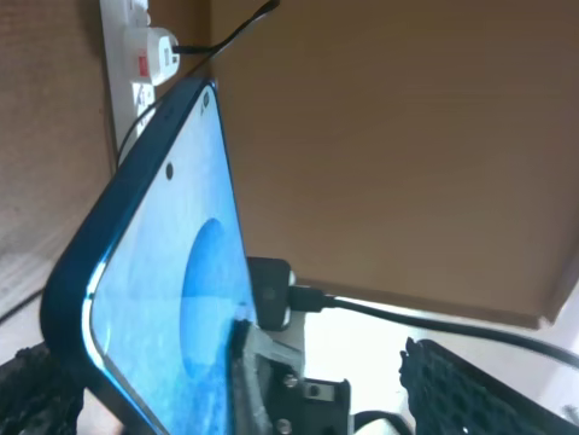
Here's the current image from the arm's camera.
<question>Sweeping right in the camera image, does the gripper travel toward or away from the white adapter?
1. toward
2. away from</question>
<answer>2.</answer>
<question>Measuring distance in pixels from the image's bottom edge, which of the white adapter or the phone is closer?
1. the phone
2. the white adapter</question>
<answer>1.</answer>
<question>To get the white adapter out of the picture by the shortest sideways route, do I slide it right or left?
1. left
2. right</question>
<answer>1.</answer>
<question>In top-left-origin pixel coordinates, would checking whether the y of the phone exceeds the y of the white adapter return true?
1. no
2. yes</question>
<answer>2.</answer>
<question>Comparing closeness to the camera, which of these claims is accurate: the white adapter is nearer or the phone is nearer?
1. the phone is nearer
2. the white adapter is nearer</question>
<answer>1.</answer>
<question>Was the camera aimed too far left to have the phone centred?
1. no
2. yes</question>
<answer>1.</answer>
